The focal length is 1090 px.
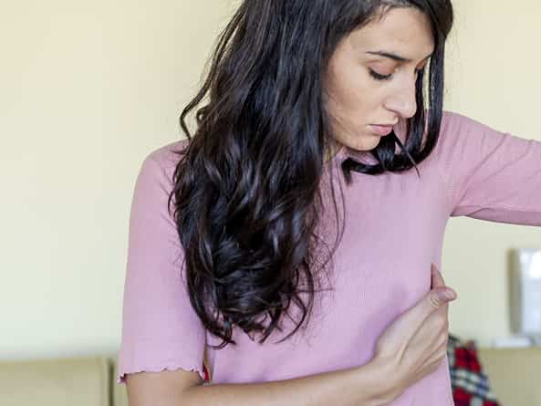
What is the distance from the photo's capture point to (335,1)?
1137 millimetres

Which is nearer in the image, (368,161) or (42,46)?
(368,161)

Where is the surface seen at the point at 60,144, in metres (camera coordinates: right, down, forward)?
(-0.49, -0.14, 2.58)

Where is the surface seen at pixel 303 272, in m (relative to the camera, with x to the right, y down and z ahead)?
(0.04, 0.08, 1.24)

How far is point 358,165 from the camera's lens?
1.27 metres

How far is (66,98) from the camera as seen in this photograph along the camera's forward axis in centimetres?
257

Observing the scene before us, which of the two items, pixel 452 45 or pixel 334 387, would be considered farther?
pixel 452 45

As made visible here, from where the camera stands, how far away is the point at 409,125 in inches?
50.1

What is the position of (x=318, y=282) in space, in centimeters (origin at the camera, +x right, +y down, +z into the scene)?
(6, 9, 125)

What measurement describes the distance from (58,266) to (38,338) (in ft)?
0.59

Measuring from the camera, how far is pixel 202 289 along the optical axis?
1.21 m

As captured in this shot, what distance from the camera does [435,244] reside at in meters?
1.31

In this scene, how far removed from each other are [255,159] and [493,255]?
5.48 feet

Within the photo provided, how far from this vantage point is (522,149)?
50.7 inches

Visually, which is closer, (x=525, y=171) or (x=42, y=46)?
(x=525, y=171)

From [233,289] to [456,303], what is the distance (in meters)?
1.63

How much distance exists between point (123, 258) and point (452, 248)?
819 mm

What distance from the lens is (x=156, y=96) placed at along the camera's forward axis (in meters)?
2.59

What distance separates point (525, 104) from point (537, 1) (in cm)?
26

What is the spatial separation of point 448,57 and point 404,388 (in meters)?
1.54

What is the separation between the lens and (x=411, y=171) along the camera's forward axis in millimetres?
1281
